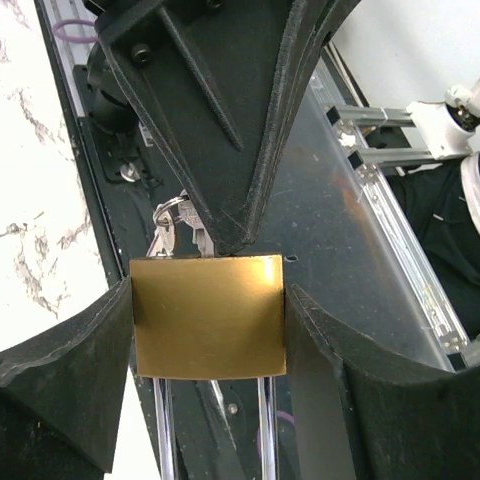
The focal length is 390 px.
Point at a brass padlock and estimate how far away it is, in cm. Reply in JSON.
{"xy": [209, 314], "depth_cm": 13.9}
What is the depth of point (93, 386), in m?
0.094
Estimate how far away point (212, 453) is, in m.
0.441
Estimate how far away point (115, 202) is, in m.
0.515
